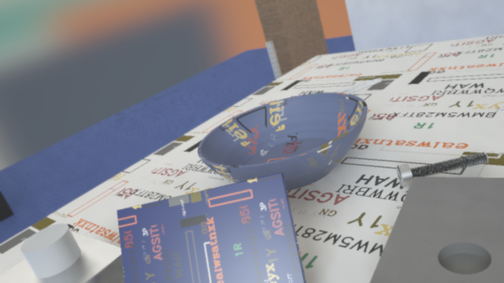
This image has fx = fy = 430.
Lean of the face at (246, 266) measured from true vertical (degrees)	36
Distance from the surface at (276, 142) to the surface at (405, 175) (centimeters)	15
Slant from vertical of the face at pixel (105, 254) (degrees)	90
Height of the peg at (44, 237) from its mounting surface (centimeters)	2
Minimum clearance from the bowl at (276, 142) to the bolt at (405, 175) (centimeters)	4
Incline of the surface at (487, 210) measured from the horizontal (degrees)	0
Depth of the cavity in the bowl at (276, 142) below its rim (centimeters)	3
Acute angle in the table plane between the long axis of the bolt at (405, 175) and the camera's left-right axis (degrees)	4
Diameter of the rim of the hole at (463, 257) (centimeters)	2
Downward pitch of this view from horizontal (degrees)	21
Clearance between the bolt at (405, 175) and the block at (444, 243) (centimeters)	2
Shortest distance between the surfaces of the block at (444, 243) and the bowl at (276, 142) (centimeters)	6
